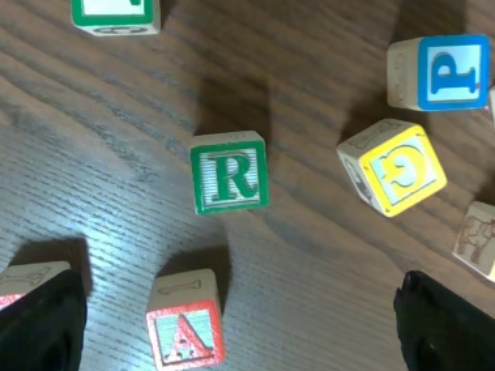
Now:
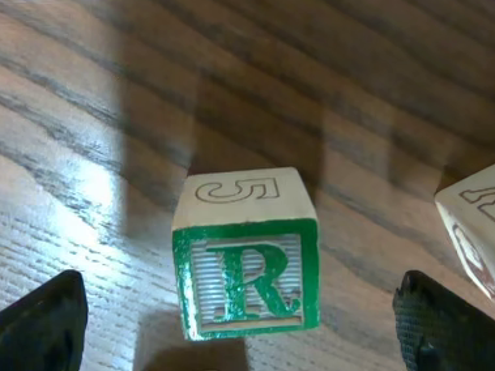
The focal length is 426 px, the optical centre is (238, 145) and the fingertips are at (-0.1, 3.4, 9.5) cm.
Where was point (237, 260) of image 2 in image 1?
[224, 165]
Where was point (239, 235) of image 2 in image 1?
[224, 150]
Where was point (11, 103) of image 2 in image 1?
[92, 94]
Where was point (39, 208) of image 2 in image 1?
[103, 158]
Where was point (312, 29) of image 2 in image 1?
[261, 52]
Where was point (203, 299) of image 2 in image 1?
[205, 190]
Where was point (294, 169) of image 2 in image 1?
[255, 131]
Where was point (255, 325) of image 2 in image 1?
[233, 204]
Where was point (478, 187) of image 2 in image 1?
[357, 138]
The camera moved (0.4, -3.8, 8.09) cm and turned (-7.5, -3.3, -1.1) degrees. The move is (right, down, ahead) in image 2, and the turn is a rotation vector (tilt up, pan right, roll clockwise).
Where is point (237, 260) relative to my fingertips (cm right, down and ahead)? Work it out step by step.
Match in image 1: (224, 165)
Lens distortion: small
Corrected for the turn = (224, 165) rotated by (7.5, 3.3, 1.1) degrees = (249, 109)
Shift in y = 109 - 260 = -151 px
Pixels from centre = 109 - 145 = -36 px
Depth = (focal length * move down - pixels from centre * move ahead) / shift = (426 * (-3.8) - (-36) * 8.09) / (-151) = (-1618.8 - (-291.24)) / (-151) = -1327.56 / (-151) = 8.8 cm
Right of the camera = (x - centre x) * depth / focal length = (237 - 238) * 8.8 / 426 = 0.0 cm
Down from the camera = (y - centre y) * depth / focal length = (260 - 145) * 8.8 / 426 = 2.4 cm
Offset = (right, down, depth) - fingertips = (0.0, 2.4, 8.8) - (-0.1, 3.4, 9.5) = (0.1, -1.0, -0.7) cm
Between the fingers? maybe
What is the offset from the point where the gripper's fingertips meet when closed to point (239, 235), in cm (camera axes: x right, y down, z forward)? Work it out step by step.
Match in image 1: (224, 150)
Lens distortion: small
Corrected for the turn = (224, 150) rotated by (7.5, 3.3, 1.1) degrees = (249, 94)
Shift in y = 94 - 235 = -141 px
Pixels from centre = 94 - 145 = -51 px
Depth = (focal length * move down - pixels from centre * move ahead) / shift = (426 * (-3.8) - (-51) * 8.09) / (-141) = (-1618.8 - (-412.59)) / (-141) = -1206.21 / (-141) = 8.6 cm
Right of the camera = (x - centre x) * depth / focal length = (239 - 238) * 8.6 / 426 = 0.0 cm
Down from the camera = (y - centre y) * depth / focal length = (235 - 145) * 8.6 / 426 = 1.8 cm
Offset = (right, down, depth) - fingertips = (0.0, 1.8, 8.6) - (-0.1, 3.4, 9.5) = (0.1, -1.6, -0.9) cm
Between the fingers? no
